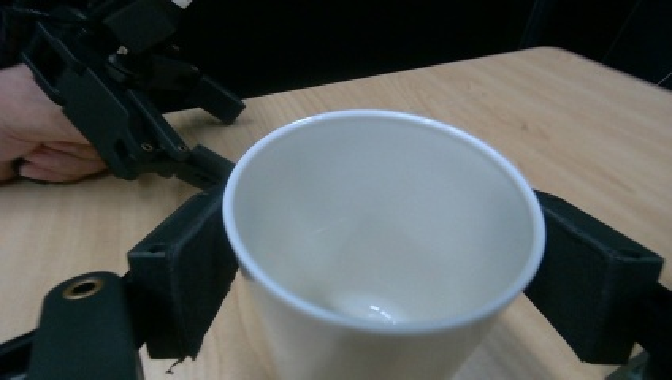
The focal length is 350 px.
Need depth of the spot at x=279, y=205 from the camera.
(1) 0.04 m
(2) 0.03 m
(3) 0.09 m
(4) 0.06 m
(3) 0.09 m
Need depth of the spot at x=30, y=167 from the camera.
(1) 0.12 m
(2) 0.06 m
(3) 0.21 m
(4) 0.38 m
(3) 0.21 m
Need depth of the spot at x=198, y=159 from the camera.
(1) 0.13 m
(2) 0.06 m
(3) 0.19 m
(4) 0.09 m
(3) 0.19 m
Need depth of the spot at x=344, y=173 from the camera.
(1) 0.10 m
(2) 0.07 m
(1) 0.10 m
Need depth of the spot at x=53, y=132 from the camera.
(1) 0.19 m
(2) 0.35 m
(1) 0.19 m
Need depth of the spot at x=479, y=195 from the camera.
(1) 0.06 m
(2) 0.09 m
(2) 0.09 m
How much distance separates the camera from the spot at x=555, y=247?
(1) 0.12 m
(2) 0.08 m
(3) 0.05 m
(2) 0.08 m
